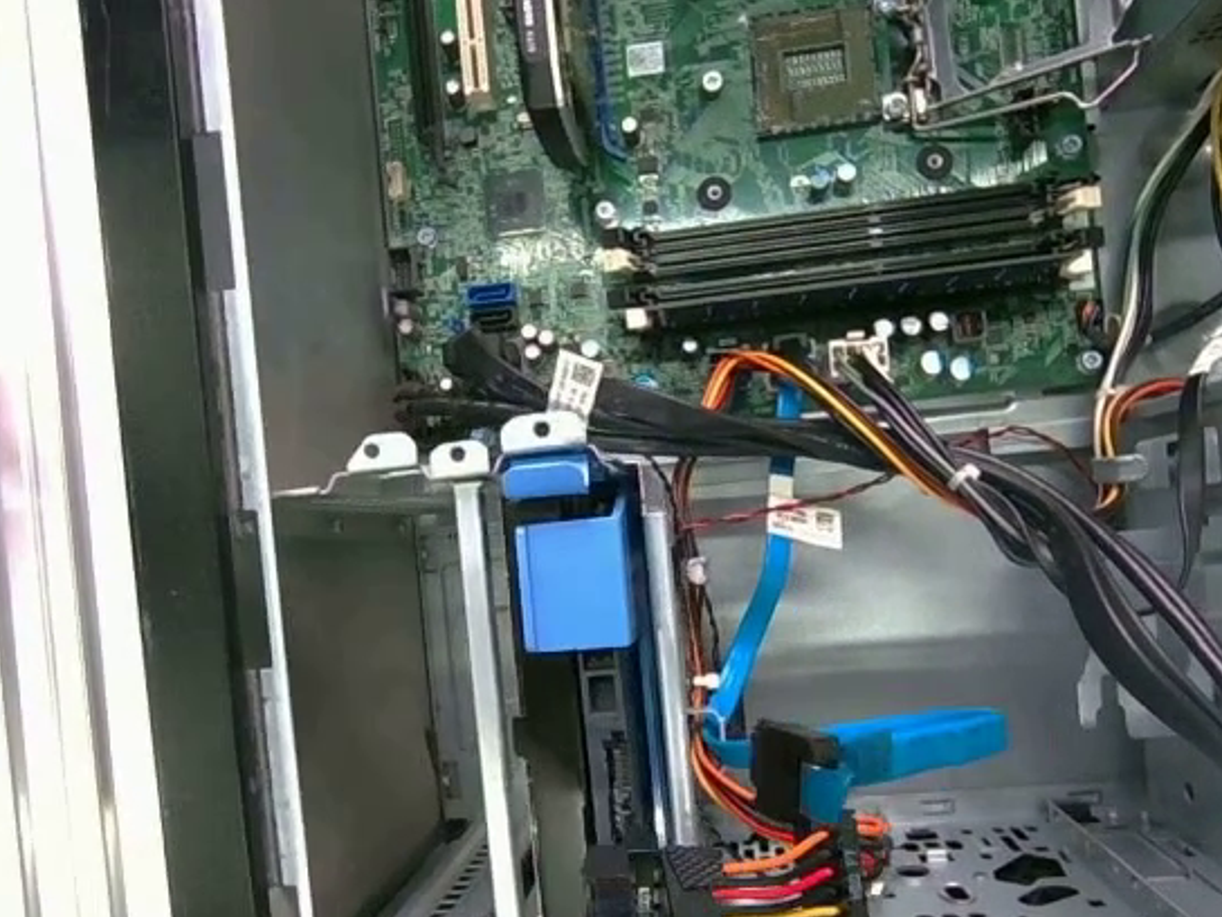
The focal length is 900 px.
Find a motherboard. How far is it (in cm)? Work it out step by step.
Location: (652, 185)
Edges: (387, 197), (1097, 197)
Apparent size = 1097 − 387 = 710 px
True size ≈ 24.3 cm
Depth = focal length × true size ÷ apparent size = 900 × 24.3 ÷ 710 = 30.8 cm
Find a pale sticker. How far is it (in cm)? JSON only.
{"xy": [578, 376], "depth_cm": 24.9}
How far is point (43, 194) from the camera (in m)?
0.378
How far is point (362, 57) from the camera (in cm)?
32.6
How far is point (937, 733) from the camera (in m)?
0.207
